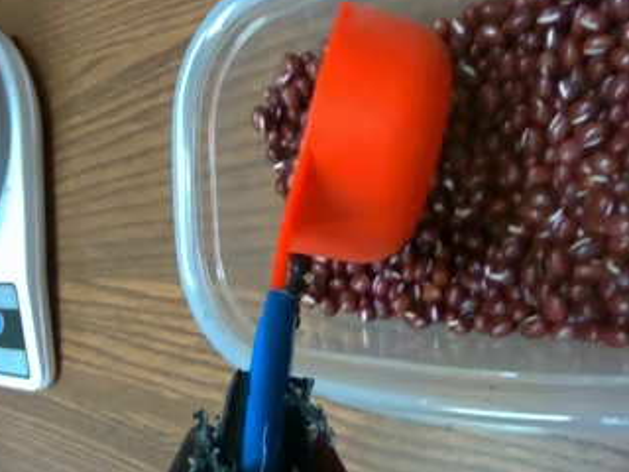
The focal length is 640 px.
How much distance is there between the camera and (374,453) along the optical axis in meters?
0.24

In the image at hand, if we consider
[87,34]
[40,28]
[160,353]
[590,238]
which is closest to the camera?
[590,238]

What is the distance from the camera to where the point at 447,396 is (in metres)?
0.14

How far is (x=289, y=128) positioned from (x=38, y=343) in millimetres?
225

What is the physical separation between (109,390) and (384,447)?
16.3 centimetres

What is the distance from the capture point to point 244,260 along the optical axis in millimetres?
202

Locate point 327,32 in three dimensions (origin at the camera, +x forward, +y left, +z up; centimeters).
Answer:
(19.0, -0.4, 6.1)

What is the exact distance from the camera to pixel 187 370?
0.30 meters

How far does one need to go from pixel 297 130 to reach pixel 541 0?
0.08 m

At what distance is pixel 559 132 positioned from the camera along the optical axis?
0.17m

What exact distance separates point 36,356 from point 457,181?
264 mm

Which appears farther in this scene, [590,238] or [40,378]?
[40,378]

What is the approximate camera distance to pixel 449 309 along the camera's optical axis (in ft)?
0.62

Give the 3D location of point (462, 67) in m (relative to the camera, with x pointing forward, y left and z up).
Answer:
(0.181, -0.041, 0.047)

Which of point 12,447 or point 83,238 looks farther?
point 12,447

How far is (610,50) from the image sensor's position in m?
0.16

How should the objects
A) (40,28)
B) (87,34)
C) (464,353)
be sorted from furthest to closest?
(40,28) → (87,34) → (464,353)

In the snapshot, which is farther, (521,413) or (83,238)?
(83,238)

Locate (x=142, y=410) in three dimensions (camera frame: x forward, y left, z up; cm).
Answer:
(31.7, 8.7, -8.7)

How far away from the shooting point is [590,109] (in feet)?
0.53

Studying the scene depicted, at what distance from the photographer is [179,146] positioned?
19.2cm

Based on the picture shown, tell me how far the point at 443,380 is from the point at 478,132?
0.07 meters

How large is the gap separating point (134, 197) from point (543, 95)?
213 mm
